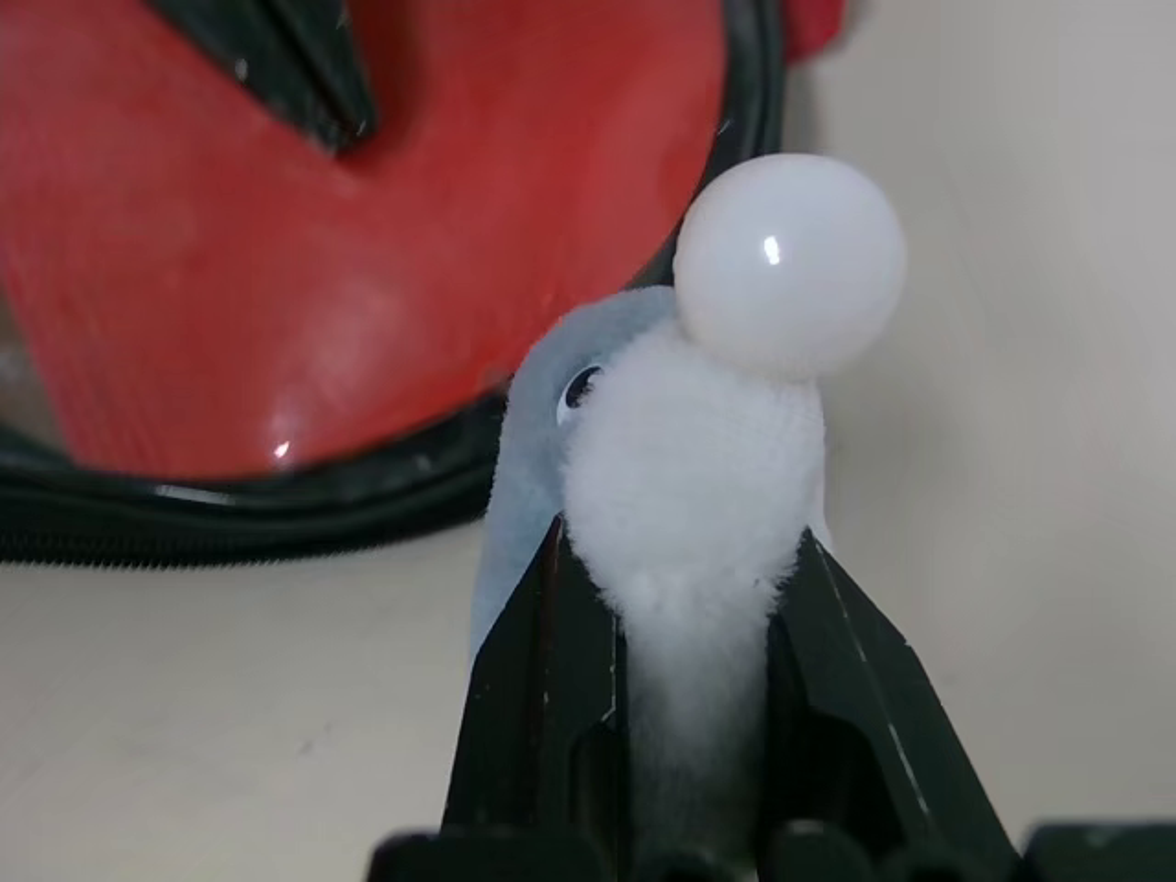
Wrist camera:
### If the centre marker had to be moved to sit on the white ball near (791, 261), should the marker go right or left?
right

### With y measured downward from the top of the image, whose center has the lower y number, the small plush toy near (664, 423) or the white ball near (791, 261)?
the white ball

